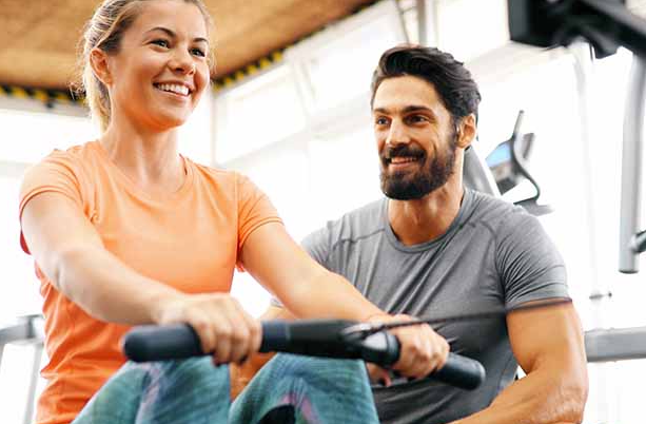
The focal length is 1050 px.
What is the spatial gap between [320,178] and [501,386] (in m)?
4.72

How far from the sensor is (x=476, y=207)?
2.02m

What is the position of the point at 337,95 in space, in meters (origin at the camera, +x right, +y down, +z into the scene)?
(0.09, -0.73, 6.59)

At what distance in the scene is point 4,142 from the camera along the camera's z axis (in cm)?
718

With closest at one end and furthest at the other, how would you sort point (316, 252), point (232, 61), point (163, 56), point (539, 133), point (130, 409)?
point (130, 409) → point (163, 56) → point (316, 252) → point (539, 133) → point (232, 61)

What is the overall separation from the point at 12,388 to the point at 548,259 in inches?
198

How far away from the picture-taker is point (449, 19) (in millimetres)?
5795

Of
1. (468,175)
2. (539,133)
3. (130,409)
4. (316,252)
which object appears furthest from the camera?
(539,133)

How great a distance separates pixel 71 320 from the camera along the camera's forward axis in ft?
4.51

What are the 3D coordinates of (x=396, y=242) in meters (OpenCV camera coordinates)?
(0.14, 0.06, 2.01)

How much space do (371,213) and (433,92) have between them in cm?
29

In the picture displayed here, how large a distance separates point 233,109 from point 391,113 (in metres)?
5.47

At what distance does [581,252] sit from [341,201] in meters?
2.14

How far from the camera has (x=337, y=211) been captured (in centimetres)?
636

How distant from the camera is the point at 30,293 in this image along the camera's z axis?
6.74m

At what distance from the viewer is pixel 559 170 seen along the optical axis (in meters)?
4.71

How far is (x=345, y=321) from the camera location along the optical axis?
1.06 metres

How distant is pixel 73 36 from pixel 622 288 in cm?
386

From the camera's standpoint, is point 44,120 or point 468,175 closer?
point 468,175

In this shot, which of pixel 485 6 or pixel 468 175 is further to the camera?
pixel 485 6

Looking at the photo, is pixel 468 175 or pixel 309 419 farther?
pixel 468 175

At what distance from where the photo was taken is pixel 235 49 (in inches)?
270

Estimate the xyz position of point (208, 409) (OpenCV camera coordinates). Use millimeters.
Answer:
(-114, 197, 1043)
